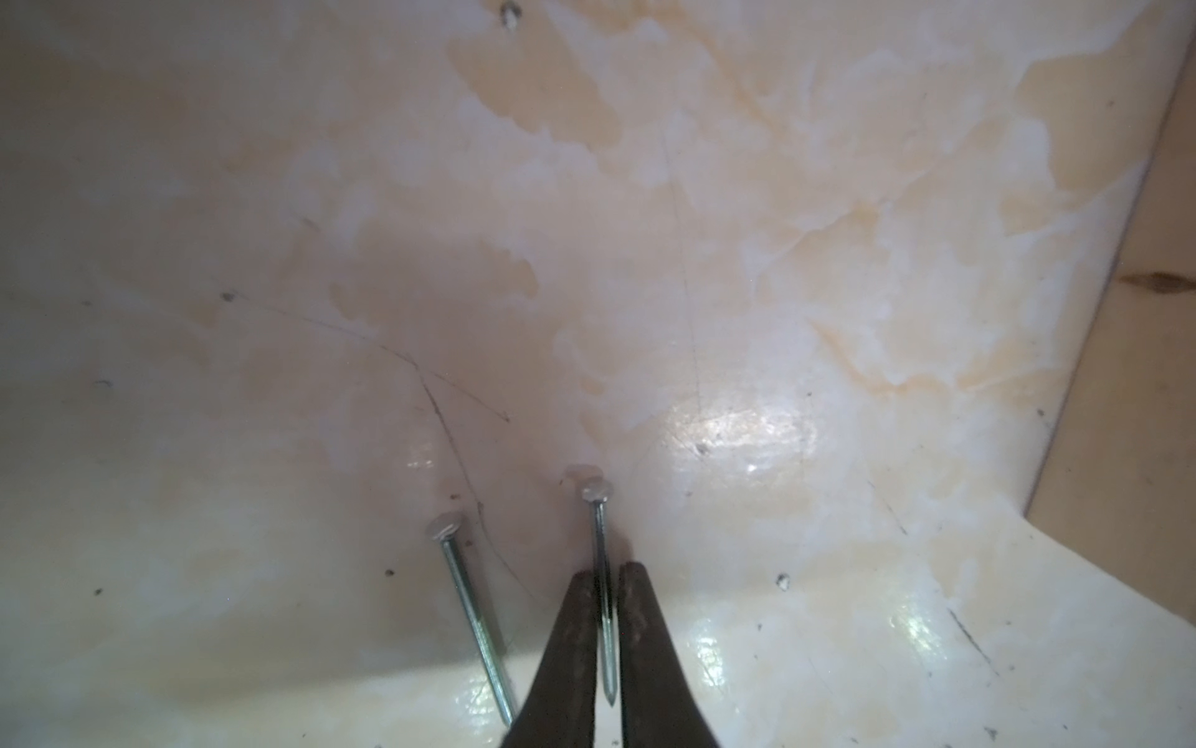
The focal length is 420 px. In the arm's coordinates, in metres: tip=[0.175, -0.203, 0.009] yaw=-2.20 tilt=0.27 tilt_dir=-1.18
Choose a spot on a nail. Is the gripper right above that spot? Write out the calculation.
Nail: pixel (600, 538)
Going straight down, the gripper lands at: (602, 590)
Gap right in the picture ≈ -0.001 m
Gap up in the picture ≈ 0.014 m
Picture right, in the arm's axes = (cos(yaw), sin(yaw)) = (cos(-2.20), sin(-2.20)) = (-0.589, -0.808)
Picture up, in the arm's axes = (-sin(yaw), cos(yaw)) = (0.808, -0.589)
Move = gap right × picture right + gap up × picture up = -0.001 × (-0.589, -0.808) + 0.014 × (0.808, -0.589) = (0.012, -0.007) m
New position = tip + move = (0.175, -0.203) + (0.012, -0.007) = (0.187, -0.210) m
Distance to move = √(0.012² + (-0.007)²) = 0.014 m
Lined up (within 0.02 m)? 0.014 < 0.02, so yes
